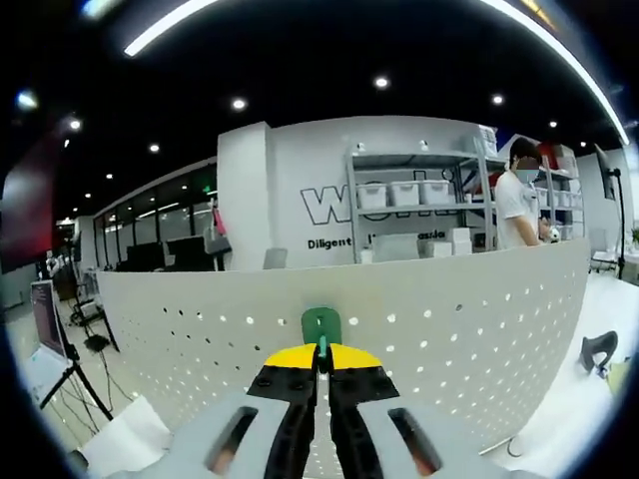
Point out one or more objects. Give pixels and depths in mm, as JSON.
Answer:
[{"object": "green hook", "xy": [320, 324], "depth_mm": 129}]

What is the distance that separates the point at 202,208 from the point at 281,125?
6.182 ft

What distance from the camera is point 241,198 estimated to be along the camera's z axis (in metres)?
2.38

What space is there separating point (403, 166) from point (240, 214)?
2053mm

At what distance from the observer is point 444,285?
124mm

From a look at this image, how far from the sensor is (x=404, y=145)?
7.844 feet

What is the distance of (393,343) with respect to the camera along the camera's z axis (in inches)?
5.26

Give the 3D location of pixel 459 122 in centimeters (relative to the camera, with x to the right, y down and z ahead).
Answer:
(204.7, -187.2, 224.6)

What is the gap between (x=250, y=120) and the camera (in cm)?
253.5

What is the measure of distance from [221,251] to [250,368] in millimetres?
2465

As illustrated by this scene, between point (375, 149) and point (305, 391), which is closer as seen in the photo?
point (305, 391)

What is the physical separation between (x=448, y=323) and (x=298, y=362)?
112 millimetres

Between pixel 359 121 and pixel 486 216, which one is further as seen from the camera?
pixel 359 121

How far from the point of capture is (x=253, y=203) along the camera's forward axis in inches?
93.20

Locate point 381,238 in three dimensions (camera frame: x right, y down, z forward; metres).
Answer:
(0.595, -0.093, 2.070)

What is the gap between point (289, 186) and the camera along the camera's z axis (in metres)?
2.59

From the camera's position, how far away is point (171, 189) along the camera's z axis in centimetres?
316.0

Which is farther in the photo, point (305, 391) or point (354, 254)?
point (354, 254)
